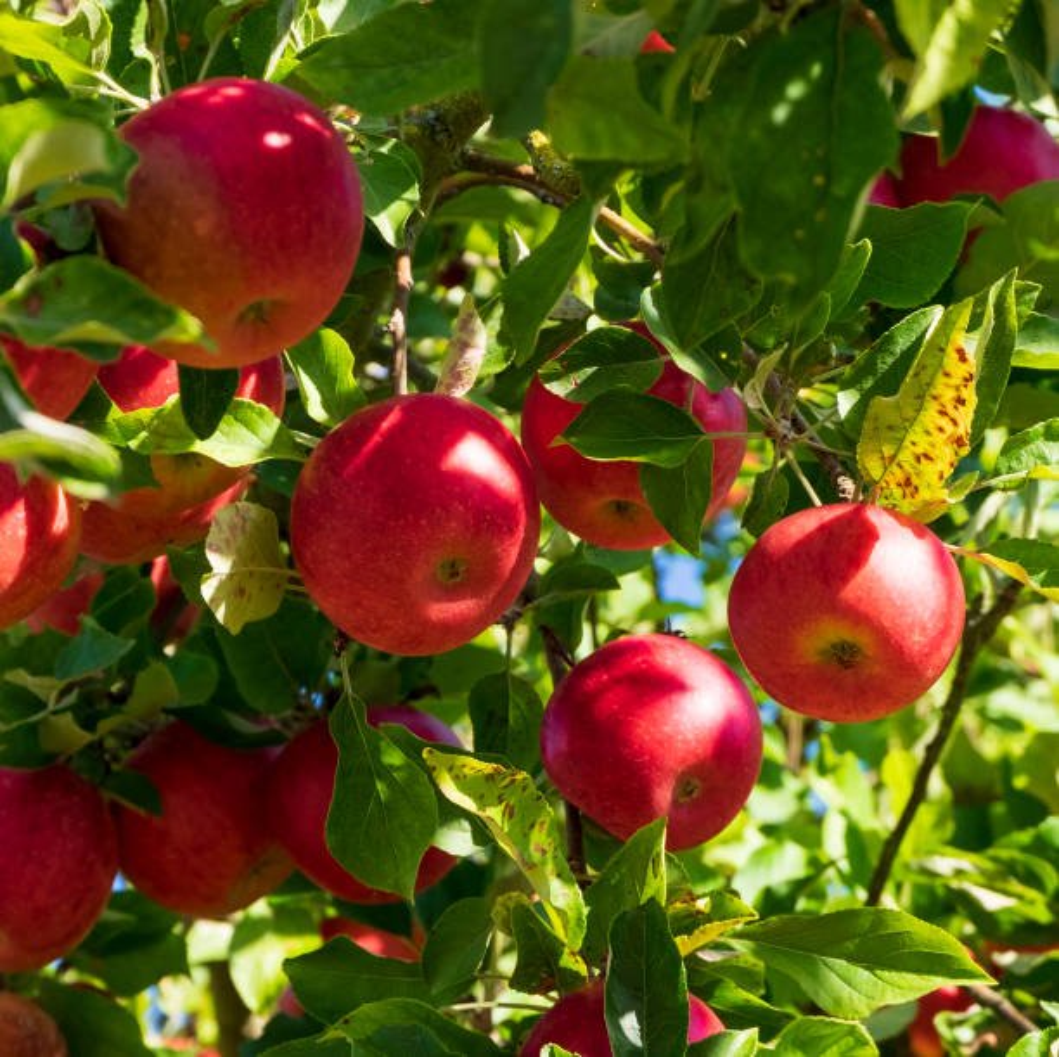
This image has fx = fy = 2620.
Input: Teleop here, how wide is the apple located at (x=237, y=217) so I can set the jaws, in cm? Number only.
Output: 7.3
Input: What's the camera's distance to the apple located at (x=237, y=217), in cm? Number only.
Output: 66.8
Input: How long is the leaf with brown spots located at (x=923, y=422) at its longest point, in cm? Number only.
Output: 6.4
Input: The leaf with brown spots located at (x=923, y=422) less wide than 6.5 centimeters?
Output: Yep.
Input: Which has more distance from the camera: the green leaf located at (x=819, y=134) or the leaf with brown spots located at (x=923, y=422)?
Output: leaf with brown spots
